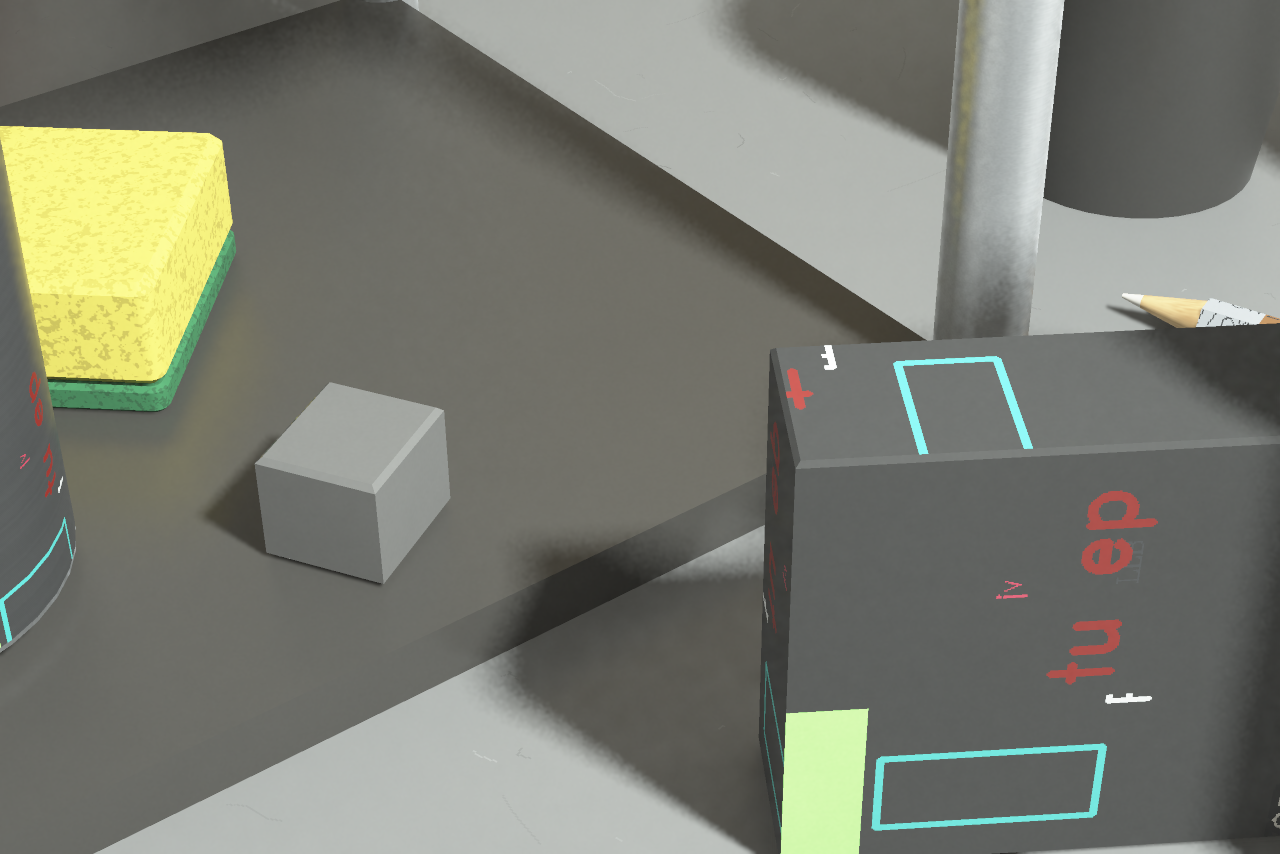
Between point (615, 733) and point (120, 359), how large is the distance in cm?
12.2

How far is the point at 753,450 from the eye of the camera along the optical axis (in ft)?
1.411

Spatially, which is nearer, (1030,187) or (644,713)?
(644,713)

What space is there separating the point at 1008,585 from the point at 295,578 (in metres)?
0.133

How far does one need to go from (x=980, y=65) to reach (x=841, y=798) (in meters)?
0.133

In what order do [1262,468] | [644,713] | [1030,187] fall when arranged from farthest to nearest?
[1030,187], [644,713], [1262,468]

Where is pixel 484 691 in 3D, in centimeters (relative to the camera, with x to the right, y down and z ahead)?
(-2.7, 4.5, 39.5)

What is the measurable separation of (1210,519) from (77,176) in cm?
24.0

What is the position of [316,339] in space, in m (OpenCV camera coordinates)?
(-0.064, -0.017, 0.461)

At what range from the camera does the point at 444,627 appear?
391mm

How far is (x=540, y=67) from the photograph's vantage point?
0.581m

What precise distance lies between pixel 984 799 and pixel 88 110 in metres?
0.290

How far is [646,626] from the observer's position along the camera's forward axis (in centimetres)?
40.8

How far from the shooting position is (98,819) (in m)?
0.363

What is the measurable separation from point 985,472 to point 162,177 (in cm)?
20.6

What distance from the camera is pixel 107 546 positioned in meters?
0.409

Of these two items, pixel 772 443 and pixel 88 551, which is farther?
pixel 88 551

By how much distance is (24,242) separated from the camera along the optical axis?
0.437 meters

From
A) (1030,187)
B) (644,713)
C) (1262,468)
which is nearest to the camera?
(1262,468)

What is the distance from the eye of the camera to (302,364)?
0.454m

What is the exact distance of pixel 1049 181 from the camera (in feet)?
1.715

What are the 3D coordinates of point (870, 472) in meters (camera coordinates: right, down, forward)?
(0.031, 0.006, 0.317)
